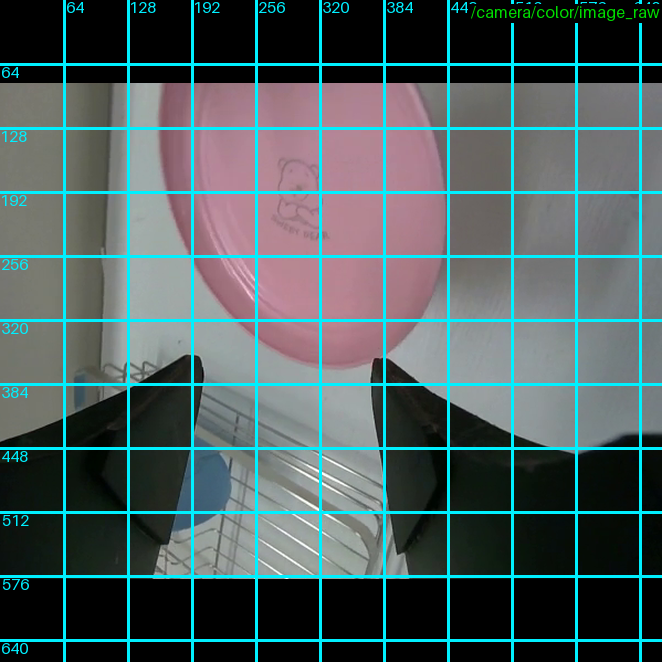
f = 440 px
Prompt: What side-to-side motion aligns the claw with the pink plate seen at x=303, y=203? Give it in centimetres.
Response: 0.6 centimetres to the right to line up with the pink plate seen at x=303, y=203.

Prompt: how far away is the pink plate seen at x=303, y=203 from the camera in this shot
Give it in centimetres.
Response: That's 24.5 centimetres.

